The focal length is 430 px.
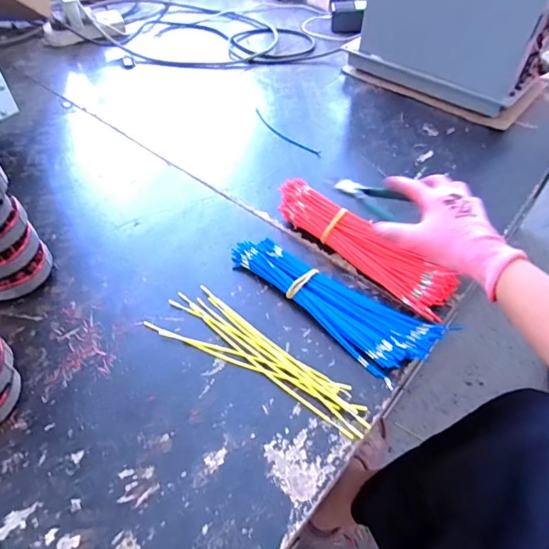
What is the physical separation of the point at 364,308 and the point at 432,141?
0.394 meters

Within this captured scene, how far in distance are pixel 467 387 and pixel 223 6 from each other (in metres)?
1.157

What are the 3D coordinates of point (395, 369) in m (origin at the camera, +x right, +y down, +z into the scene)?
(0.126, 0.099, 0.445)

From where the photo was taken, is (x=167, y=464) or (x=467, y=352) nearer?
(x=167, y=464)

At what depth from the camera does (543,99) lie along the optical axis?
808 millimetres

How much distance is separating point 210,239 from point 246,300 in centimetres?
11.3

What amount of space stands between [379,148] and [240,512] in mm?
578

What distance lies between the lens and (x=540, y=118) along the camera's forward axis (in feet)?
2.521

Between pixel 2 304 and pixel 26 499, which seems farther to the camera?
pixel 2 304

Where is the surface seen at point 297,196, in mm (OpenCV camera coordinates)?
(31, -104, 565)

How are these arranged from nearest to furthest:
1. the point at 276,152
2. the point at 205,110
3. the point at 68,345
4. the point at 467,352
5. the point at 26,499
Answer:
the point at 26,499 → the point at 68,345 → the point at 276,152 → the point at 205,110 → the point at 467,352

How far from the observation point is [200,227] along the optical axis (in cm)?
58.6

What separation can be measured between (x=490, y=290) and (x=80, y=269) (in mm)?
471

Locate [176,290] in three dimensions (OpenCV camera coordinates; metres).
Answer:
(-0.119, 0.019, 0.517)

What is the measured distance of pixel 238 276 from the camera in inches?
20.94

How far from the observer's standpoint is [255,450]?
1.309ft

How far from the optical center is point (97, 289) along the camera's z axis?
0.521 meters

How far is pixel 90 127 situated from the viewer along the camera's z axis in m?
0.729

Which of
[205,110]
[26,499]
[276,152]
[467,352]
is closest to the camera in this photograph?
[26,499]

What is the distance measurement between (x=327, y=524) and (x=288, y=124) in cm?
67.2

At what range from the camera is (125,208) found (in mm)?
613

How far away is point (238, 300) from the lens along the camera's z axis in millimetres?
511

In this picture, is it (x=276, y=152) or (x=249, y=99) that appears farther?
(x=249, y=99)
